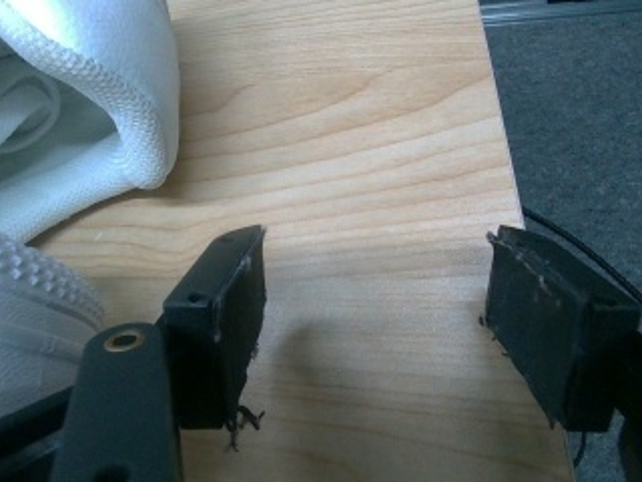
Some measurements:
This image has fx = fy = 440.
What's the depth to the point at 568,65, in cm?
Roughly 95.5 cm from the viewpoint.
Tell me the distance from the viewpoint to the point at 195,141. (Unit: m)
Roughly 0.159 m from the viewpoint.
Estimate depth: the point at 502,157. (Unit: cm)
The depth is 13.0 cm.
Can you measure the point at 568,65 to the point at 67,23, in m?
It comes to 1.111 m.
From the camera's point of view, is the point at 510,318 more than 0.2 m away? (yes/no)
no
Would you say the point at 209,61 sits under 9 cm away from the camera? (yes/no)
no
